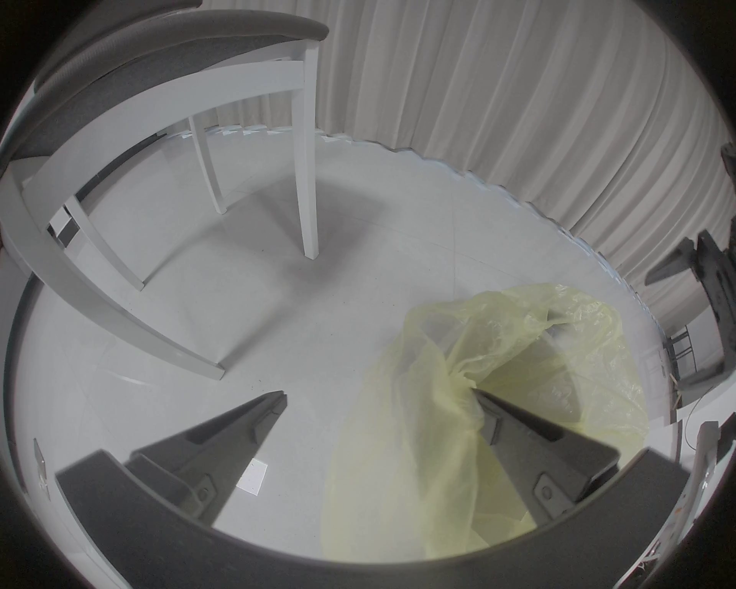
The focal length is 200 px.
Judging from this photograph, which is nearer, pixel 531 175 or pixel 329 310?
pixel 329 310

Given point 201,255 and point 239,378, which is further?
point 201,255

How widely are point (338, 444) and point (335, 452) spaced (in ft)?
0.047

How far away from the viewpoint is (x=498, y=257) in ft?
2.032

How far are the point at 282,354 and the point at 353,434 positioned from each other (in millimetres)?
193

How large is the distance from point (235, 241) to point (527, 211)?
1.443 metres

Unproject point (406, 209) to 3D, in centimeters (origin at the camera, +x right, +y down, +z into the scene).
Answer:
(13.4, -30.0, 65.6)

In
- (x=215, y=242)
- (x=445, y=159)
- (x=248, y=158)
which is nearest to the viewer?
(x=215, y=242)

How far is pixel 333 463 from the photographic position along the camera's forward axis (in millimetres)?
267

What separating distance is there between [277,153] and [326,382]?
3.393 feet

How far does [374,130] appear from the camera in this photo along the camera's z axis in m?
0.919

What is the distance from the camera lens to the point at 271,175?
670mm

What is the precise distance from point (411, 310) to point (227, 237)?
529mm

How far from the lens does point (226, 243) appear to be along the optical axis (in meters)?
0.463

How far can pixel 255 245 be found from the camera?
1.556ft

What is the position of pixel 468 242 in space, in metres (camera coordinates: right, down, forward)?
(0.344, -0.182, 0.624)

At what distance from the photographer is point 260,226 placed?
51.2 centimetres

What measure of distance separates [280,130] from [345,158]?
2.208 ft

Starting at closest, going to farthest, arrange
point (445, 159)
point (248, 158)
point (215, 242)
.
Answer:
point (215, 242) → point (248, 158) → point (445, 159)

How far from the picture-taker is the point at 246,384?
0.308 metres

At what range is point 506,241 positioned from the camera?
68.9cm

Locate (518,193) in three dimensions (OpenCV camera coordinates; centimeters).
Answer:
(89.7, -60.5, 92.0)

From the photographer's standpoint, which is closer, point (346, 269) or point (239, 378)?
point (239, 378)
